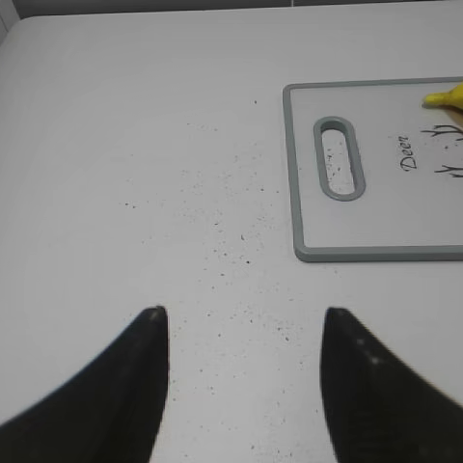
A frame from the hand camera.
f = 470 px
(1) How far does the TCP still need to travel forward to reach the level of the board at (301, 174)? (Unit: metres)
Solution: about 0.335 metres
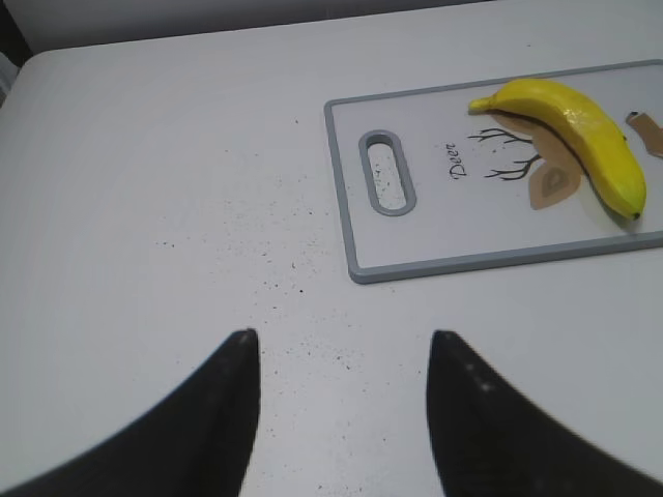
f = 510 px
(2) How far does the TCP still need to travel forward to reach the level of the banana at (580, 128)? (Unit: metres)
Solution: about 0.347 metres
